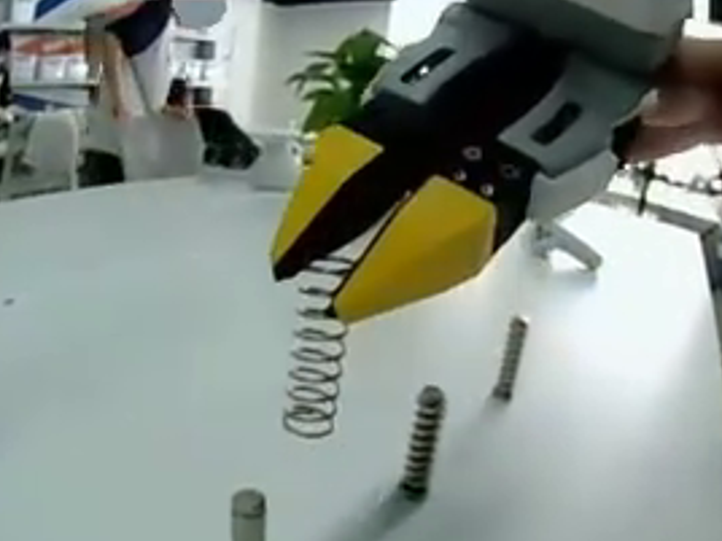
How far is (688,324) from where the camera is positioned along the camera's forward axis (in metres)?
0.63

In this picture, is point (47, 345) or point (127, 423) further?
point (47, 345)

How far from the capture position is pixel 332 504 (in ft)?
0.83

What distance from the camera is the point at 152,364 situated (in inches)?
14.83

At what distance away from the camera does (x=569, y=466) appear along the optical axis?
30.4 centimetres

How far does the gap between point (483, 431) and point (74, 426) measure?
0.25 metres

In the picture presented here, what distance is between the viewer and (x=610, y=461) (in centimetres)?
31.2

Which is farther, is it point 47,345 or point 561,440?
point 47,345

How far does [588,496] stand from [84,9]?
18.690 feet

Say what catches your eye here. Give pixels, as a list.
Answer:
- spring (311, 367)

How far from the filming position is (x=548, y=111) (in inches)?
6.62

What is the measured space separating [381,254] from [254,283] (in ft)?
1.46

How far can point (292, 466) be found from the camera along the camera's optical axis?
280 mm

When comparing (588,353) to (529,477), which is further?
(588,353)

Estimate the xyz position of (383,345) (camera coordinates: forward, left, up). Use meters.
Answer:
(0.453, -0.018, -0.060)

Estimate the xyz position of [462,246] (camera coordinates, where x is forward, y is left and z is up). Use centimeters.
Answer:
(14.8, -2.6, 0.7)

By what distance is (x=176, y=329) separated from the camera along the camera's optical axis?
442 millimetres

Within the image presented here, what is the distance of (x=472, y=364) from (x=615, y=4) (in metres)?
0.32
